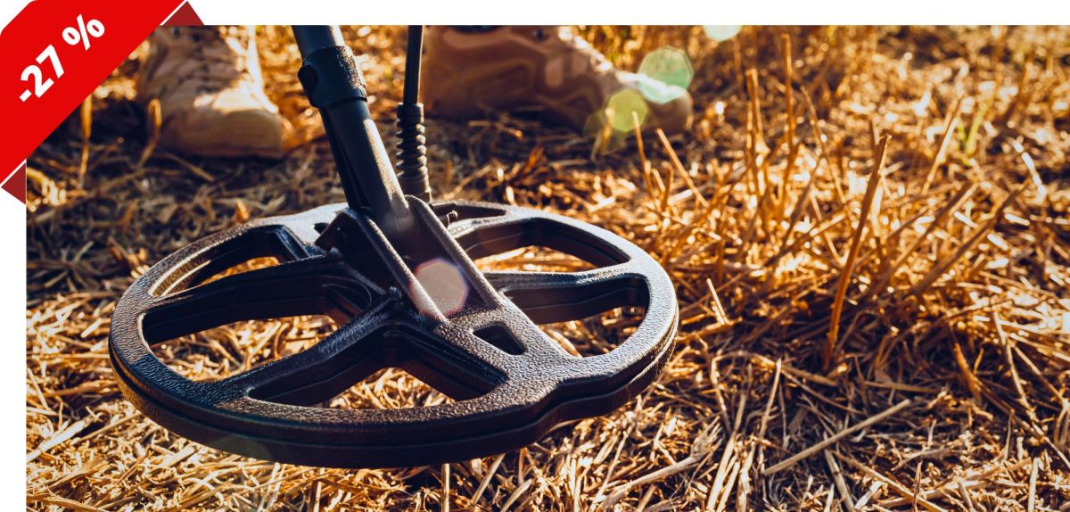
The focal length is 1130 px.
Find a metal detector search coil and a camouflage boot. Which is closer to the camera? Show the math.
Metal detector search coil: pixel (391, 318), depth ≈ 52.3 cm
Camouflage boot: pixel (533, 78), depth ≈ 102.9 cm
Depths: 52.3 < 102.9
Answer: metal detector search coil
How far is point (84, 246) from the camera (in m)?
0.831
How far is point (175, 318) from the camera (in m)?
0.558
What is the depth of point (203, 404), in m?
0.476
